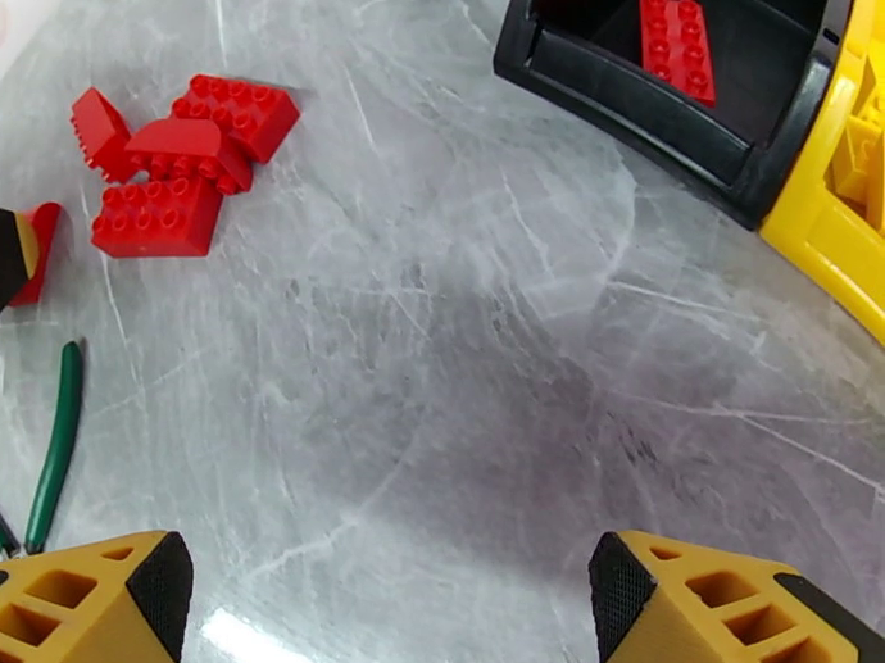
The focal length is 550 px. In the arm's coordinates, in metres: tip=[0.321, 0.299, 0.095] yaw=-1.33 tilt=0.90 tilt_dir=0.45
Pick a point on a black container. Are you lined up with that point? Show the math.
Black container: at (616, 85)
Going straight down, the gripper lands at: (457, 543)
Gap right in the image ~ 0.071 m
Gap up in the image ~ 0.144 m
Image right, in the arm's axes = (cos(yaw), sin(yaw)) = (cos(-1.33), sin(-1.33)) = (0.238, -0.971)
Image up, in the arm's axes = (-sin(yaw), cos(yaw)) = (0.971, 0.238)
Move = gap right * image right + gap up * image up = 0.071 * (0.238, -0.971) + 0.144 * (0.971, 0.238) = (0.157, -0.035) m
New position = tip + move = (0.321, 0.299) + (0.157, -0.035) = (0.478, 0.264) m
Distance to move = sqrt(0.157**2 + (-0.035)**2) = 0.161 m
Lined up (within 0.02 m)? 0.161 >= 0.02, so no
